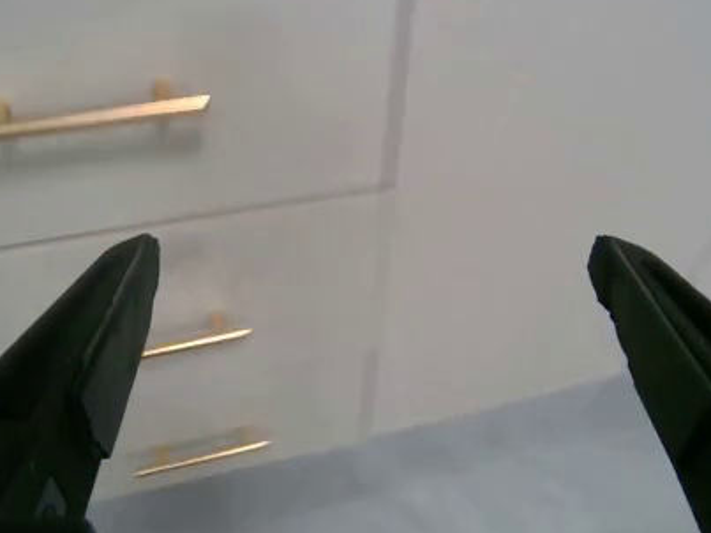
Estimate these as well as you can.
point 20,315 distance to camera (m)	0.41
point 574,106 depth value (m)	0.43
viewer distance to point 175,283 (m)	0.44
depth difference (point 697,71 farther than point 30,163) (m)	0.11
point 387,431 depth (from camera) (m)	0.71
